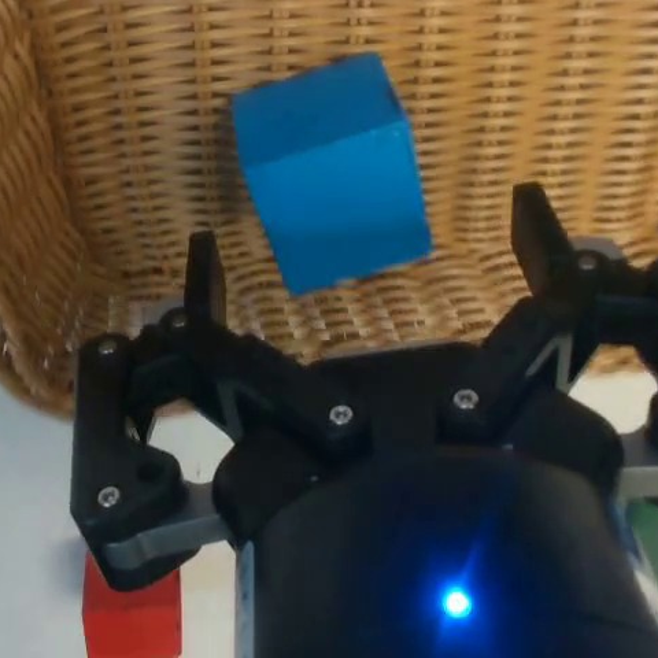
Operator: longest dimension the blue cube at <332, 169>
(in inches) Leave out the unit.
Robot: 2.7
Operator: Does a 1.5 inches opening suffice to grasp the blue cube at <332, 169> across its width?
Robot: No.
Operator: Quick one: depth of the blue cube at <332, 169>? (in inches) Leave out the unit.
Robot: 9.5
